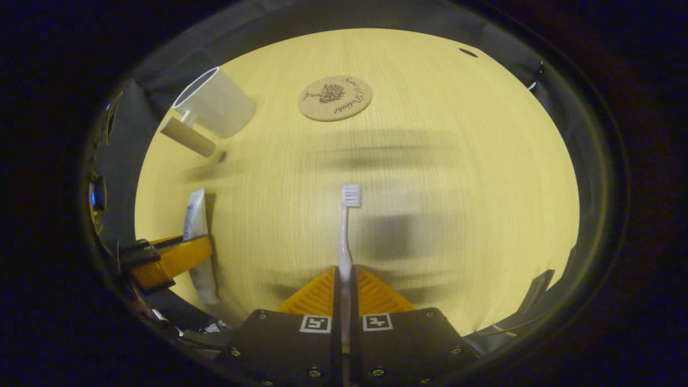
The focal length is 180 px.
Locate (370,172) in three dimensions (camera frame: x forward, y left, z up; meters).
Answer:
(0.161, -0.025, 0.023)

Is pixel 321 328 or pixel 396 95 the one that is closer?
pixel 321 328

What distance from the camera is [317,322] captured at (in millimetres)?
59

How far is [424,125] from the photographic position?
165 mm

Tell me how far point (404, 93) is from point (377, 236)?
0.19 meters

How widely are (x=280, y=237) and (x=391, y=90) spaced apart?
0.23 meters

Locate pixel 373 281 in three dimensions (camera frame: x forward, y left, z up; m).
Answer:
(0.110, -0.021, -0.072)

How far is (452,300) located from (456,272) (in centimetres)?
3.9

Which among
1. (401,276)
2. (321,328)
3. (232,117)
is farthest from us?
(232,117)

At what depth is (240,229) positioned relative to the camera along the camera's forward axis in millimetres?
165

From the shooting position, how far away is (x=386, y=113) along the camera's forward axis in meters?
0.17

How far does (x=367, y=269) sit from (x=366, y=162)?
0.370 feet

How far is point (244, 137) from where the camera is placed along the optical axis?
193mm

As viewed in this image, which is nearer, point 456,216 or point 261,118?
point 456,216

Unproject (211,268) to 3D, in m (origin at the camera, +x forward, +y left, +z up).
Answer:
(0.154, 0.168, -0.106)

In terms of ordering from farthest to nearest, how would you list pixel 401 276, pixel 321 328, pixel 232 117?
pixel 232 117 > pixel 401 276 > pixel 321 328

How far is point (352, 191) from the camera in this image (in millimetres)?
155

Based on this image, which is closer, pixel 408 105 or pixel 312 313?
pixel 312 313

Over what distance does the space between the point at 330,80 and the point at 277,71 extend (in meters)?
0.14

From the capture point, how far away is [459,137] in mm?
156

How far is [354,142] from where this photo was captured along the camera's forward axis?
6.71 inches

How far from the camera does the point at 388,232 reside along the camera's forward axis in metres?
0.15

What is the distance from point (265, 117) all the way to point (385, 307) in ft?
0.85
